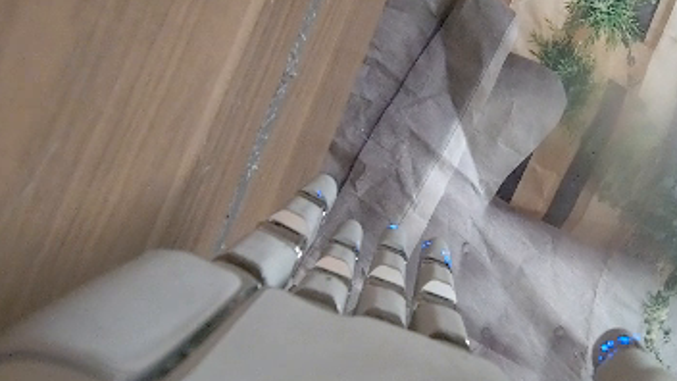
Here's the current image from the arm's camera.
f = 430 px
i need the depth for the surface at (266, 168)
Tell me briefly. 0.323 m, roughly.
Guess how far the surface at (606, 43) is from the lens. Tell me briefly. It's about 0.521 m away.
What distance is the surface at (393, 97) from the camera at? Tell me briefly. Looks like 0.559 m.
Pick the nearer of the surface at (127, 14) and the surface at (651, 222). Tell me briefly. The surface at (127, 14) is nearer.
